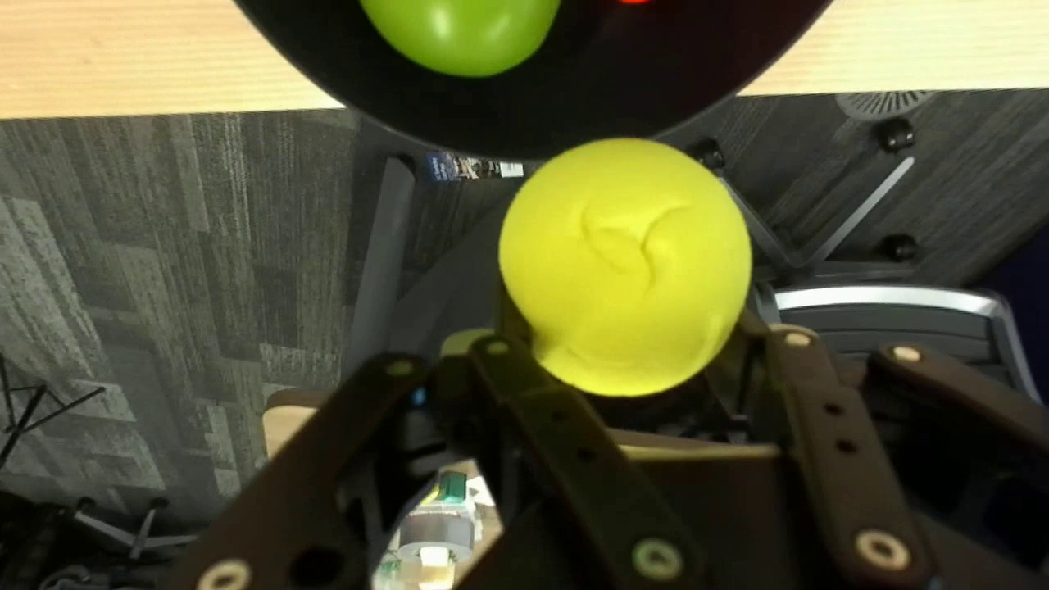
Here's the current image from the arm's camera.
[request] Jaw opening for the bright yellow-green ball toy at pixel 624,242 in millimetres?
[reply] 58 millimeters
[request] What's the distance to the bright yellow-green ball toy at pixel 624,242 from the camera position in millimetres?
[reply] 142 millimeters
